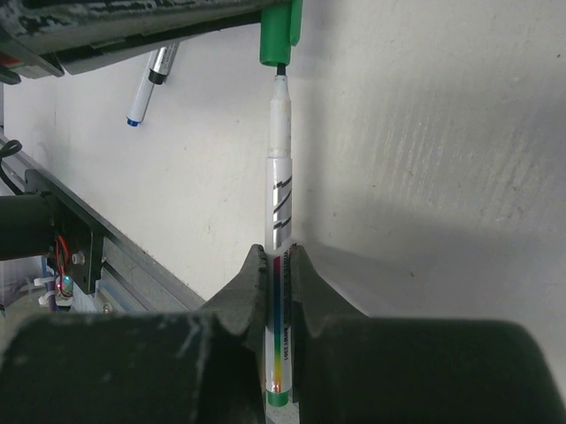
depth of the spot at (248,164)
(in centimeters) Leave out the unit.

17.2

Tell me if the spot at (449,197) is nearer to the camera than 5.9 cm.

No.

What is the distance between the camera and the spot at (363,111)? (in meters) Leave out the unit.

0.131

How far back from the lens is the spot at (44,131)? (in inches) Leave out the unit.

14.7

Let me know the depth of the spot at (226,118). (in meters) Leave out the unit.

0.181

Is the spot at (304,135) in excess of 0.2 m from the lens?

No.

